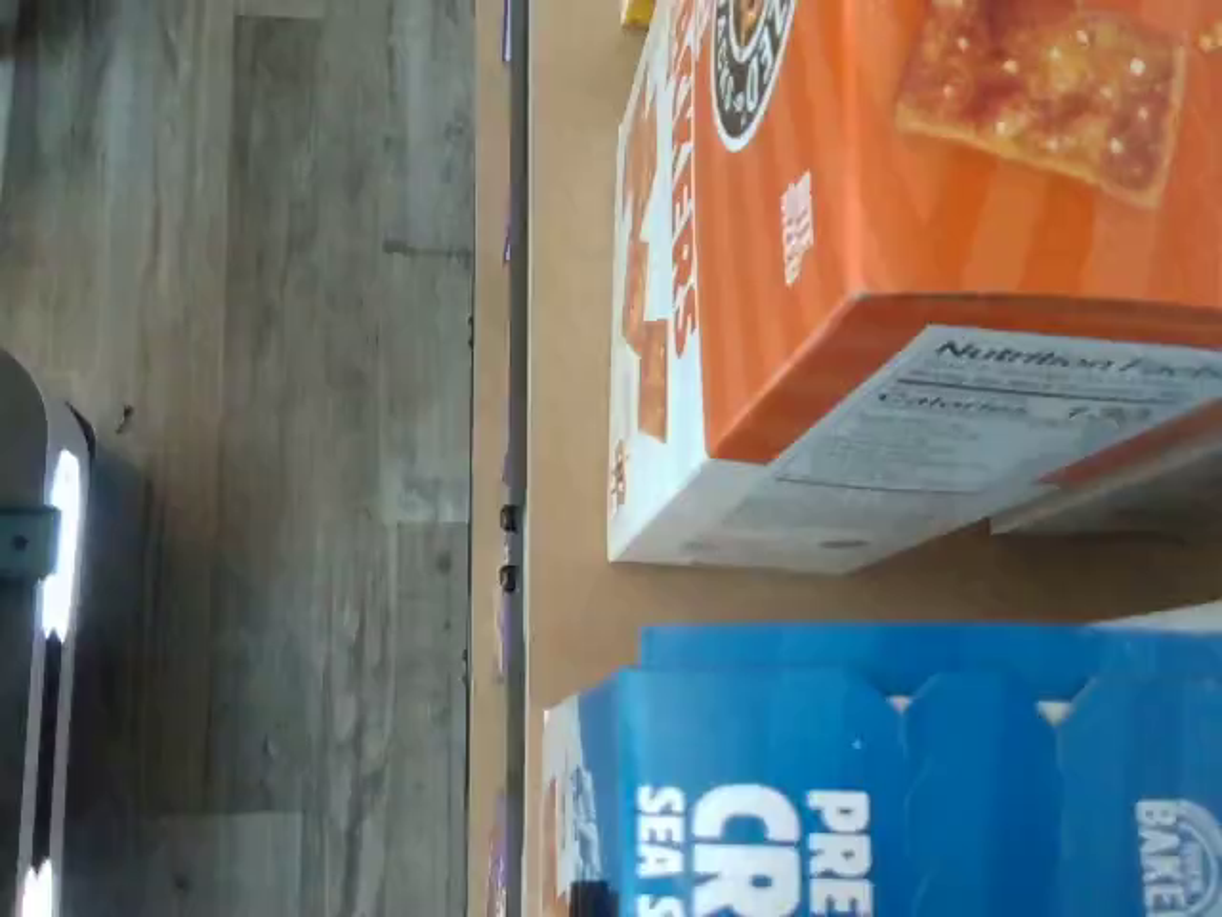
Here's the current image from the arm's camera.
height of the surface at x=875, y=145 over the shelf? 209 millimeters
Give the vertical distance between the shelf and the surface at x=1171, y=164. 211 millimeters
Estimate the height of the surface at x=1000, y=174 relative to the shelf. 211 millimeters
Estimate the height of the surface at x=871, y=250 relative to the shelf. 208 millimeters
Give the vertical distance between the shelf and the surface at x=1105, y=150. 211 millimeters
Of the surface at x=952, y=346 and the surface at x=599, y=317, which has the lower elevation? The surface at x=599, y=317
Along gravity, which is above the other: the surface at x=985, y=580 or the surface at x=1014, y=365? The surface at x=1014, y=365
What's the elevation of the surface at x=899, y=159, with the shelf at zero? 210 millimeters
